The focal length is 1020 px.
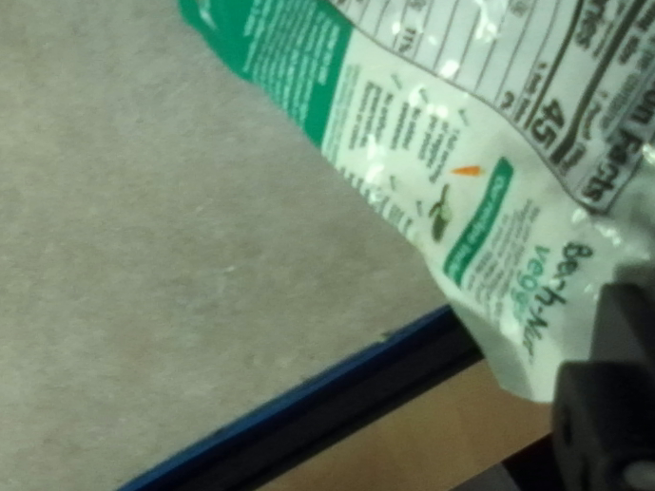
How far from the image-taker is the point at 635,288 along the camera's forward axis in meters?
0.152

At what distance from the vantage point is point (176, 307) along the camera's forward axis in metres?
0.323

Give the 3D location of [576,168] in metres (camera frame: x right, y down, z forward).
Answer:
(0.036, -0.011, 0.148)

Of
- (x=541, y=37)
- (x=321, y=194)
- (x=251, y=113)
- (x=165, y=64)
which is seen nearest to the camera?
(x=541, y=37)

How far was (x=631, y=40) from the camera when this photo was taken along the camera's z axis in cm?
13.9

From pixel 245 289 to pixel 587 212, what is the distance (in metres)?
0.194

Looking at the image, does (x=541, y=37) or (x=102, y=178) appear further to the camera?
(x=102, y=178)

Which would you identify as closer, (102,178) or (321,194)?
(102,178)

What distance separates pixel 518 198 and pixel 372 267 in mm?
199

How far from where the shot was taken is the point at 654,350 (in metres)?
0.135

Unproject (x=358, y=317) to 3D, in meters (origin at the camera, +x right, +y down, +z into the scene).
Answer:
(0.011, 0.026, 0.368)

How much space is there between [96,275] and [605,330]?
0.183 metres

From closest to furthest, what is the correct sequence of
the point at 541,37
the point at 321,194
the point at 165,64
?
the point at 541,37 < the point at 165,64 < the point at 321,194

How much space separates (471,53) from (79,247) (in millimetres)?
164

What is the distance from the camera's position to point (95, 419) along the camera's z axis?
34.2 cm

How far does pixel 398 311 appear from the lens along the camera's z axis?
14.85 inches

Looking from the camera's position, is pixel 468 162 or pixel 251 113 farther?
pixel 251 113

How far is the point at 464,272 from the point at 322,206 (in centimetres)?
15.7

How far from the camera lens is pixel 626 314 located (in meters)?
0.144

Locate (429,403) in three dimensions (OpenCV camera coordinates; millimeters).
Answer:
(44, 69, 437)

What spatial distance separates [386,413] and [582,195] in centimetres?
25.3

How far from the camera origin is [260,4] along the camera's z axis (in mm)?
194

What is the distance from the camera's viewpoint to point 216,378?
357 mm
